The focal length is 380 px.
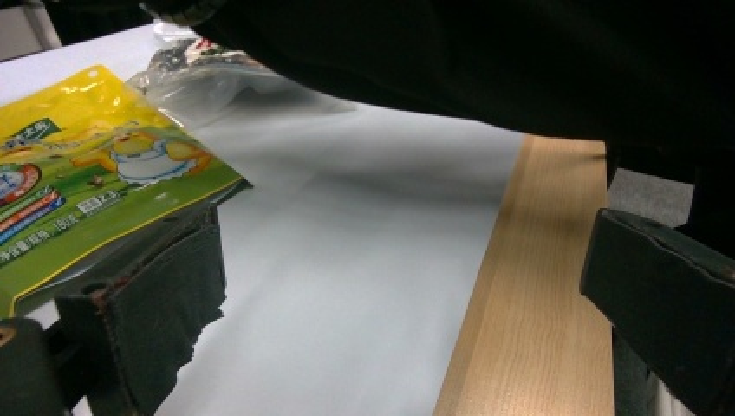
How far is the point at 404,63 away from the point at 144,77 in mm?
211

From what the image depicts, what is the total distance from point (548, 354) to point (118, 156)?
0.873 feet

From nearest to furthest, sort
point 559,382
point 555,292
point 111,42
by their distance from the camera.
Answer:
point 559,382
point 555,292
point 111,42

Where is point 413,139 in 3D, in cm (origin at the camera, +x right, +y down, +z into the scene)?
(3.7, -5.6, 30.6)

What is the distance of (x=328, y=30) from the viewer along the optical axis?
175mm

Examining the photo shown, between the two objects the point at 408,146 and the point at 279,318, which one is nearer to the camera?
the point at 279,318

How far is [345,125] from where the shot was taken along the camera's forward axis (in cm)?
31.7

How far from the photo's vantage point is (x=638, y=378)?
191 millimetres

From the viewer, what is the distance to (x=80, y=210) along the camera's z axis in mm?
189

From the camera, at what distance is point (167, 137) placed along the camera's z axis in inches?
9.99

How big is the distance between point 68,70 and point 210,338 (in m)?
0.369

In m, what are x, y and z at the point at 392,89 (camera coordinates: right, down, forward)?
(0.013, -0.061, 0.192)

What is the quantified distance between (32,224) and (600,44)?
0.880 feet

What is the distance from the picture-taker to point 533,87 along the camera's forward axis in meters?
0.170

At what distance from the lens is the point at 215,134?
0.296 meters

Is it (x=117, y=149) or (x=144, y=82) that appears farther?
(x=144, y=82)

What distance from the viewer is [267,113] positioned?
327 millimetres

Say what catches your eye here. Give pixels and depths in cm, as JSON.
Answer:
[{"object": "white mat", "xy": [347, 286], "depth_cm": 19.1}, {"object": "yellow-green packet", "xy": [89, 184], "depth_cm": 20.3}]
